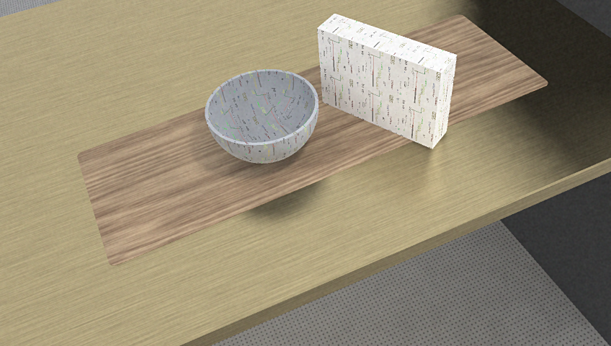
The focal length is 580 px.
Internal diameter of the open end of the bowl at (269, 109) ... 13.2 centimetres
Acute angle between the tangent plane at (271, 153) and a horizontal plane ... 77°
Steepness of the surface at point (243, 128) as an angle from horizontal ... 42°
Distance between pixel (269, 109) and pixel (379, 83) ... 15.4 centimetres
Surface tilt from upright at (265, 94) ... 26°
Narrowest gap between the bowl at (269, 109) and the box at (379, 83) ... 3.7 centimetres
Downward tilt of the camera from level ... 47°
